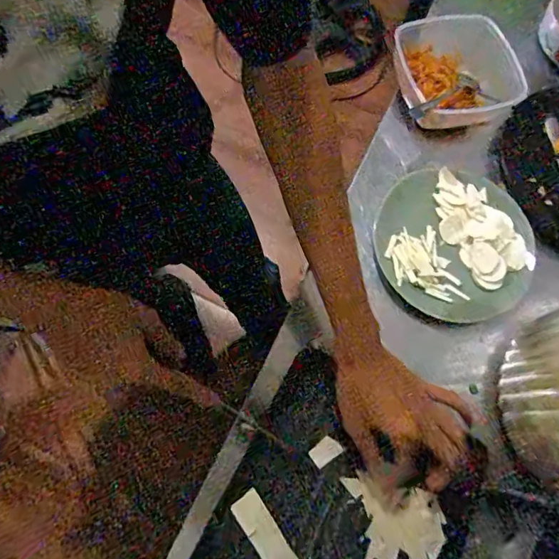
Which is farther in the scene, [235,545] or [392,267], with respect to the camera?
[392,267]

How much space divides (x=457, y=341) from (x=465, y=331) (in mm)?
17

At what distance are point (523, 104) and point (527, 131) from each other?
0.130 ft

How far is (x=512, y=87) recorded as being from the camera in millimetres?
618

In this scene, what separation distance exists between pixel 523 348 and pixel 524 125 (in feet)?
1.06

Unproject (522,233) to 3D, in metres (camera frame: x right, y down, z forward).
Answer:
(0.321, -0.062, 0.598)

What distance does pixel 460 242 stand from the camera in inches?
23.40

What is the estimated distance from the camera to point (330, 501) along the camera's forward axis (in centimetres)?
50.4

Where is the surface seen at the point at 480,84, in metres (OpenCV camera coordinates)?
(0.301, -0.291, 0.652)

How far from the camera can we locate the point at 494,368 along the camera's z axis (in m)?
0.56

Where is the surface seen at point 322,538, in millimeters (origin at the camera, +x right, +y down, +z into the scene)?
(45, 246, 493)

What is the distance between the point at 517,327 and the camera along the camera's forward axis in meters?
0.56

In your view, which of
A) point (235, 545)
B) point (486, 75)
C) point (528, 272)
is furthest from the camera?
point (486, 75)

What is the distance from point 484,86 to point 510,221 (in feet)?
0.70

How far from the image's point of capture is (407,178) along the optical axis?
2.082ft

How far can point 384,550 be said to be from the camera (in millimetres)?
495

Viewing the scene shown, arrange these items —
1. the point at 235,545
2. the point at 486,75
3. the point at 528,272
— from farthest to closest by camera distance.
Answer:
the point at 486,75 → the point at 528,272 → the point at 235,545

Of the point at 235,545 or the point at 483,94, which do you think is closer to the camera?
the point at 235,545

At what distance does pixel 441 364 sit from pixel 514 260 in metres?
0.16

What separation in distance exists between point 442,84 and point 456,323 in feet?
1.17

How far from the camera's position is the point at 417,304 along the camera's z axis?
1.872 feet

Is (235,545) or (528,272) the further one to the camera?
(528,272)

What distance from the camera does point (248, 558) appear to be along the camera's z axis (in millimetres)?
489
